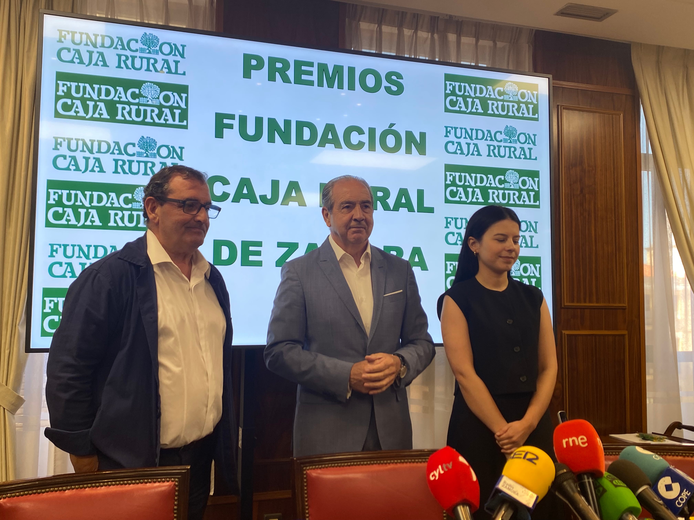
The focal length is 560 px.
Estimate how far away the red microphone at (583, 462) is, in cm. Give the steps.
Edge pixels: (559, 412), (600, 517)
Physical span across the view ≈ 20.6 cm
Span in the image = √((600 − 559)² + (517 − 412)²) = 113 px
Distance from the camera = focal length × physical span / span in the image = 560 × 20.6 / 113 = 102.1 cm
